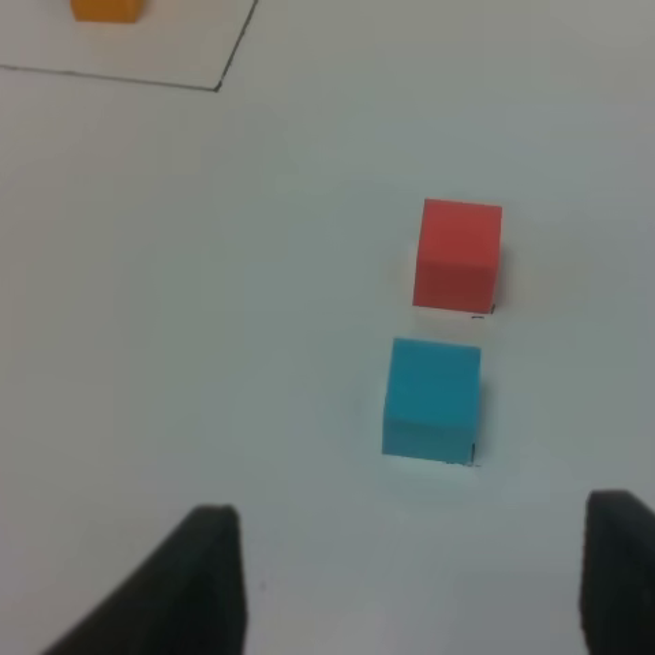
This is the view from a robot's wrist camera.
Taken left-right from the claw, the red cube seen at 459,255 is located 4.6 centimeters to the right.
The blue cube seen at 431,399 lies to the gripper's right.
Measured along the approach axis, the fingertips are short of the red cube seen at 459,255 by 29.1 centimeters.
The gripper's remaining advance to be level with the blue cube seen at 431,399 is 22.7 centimeters.
